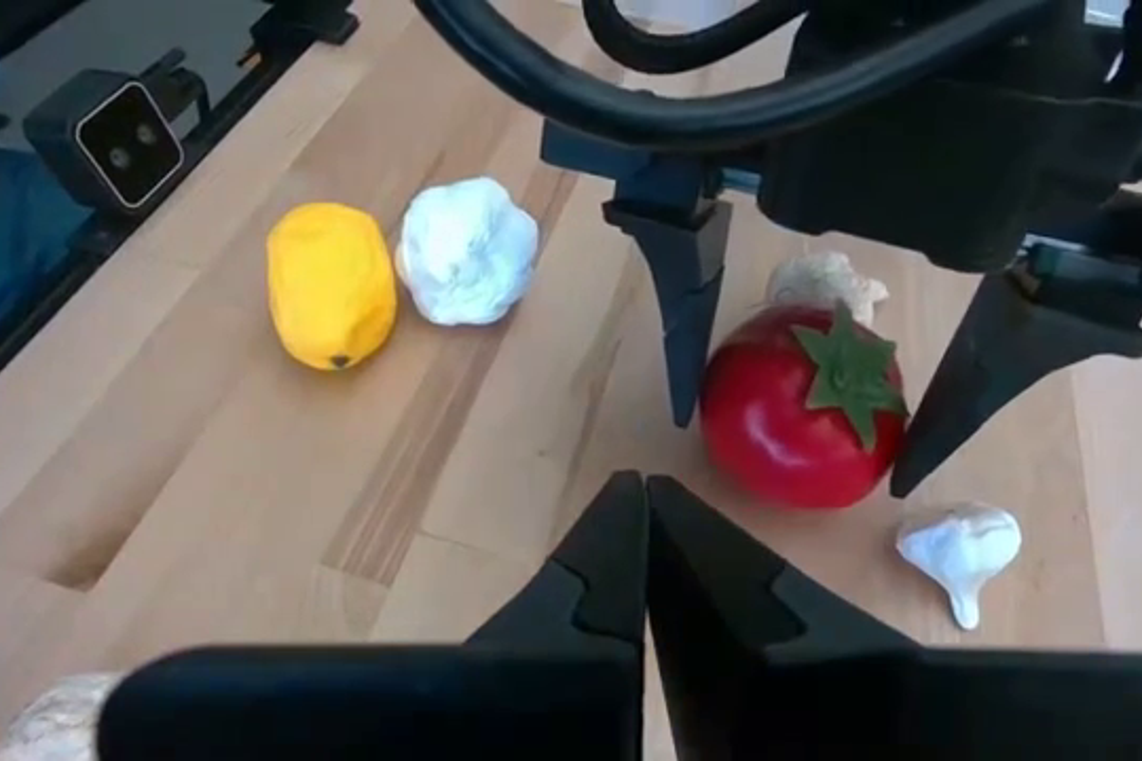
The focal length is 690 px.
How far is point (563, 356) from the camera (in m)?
0.285
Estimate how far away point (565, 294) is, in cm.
30.3
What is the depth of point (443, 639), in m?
0.220
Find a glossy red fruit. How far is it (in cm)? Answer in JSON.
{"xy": [800, 400], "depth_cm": 20.6}
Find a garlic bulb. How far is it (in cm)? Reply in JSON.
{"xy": [959, 542], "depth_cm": 21.3}
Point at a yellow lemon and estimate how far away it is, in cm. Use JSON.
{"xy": [330, 267], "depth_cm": 25.0}
